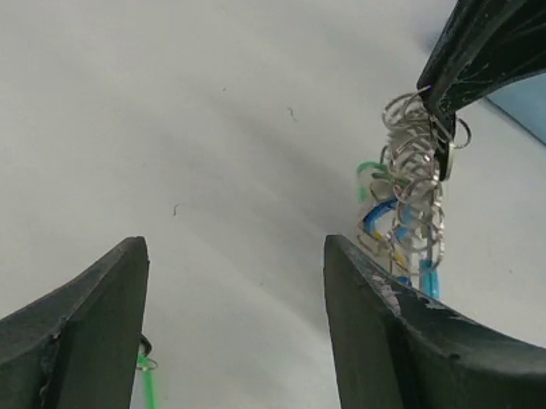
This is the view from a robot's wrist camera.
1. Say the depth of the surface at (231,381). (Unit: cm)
Estimated at 29.5 cm.
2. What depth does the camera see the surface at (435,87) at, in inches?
It's 7.7 in away.
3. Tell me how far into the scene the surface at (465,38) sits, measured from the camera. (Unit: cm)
Close to 18.0 cm.
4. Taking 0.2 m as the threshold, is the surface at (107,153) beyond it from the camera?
Yes.
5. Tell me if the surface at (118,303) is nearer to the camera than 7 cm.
No.
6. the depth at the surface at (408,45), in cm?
Maybe 52.5 cm.
